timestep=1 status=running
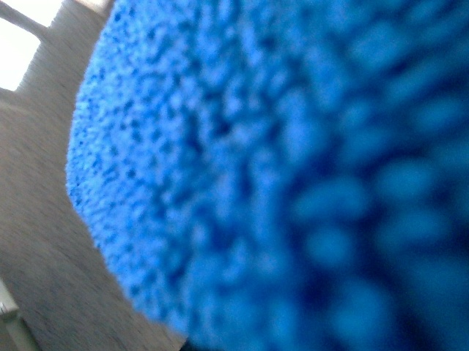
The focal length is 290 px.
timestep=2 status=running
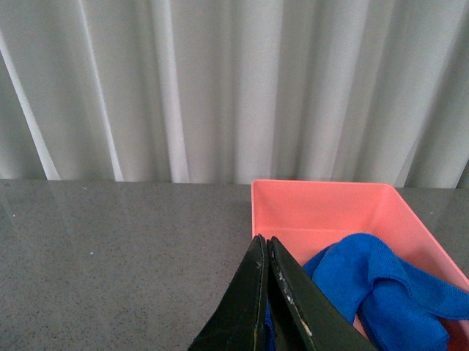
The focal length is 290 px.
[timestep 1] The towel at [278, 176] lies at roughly 0.037 m from the camera.
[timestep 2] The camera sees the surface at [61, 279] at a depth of 0.434 m.
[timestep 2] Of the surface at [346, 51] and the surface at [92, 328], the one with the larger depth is the surface at [346, 51].
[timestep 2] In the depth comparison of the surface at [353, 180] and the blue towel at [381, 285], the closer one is the blue towel at [381, 285].
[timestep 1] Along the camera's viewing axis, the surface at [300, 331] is 0.062 m out.
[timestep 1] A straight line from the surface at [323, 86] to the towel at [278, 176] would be 0.012 m long.
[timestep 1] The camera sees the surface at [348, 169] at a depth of 0.032 m.
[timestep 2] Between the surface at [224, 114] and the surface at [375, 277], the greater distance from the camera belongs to the surface at [224, 114].
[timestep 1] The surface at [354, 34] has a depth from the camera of 0.034 m.
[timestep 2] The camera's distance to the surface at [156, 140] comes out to 0.677 m.
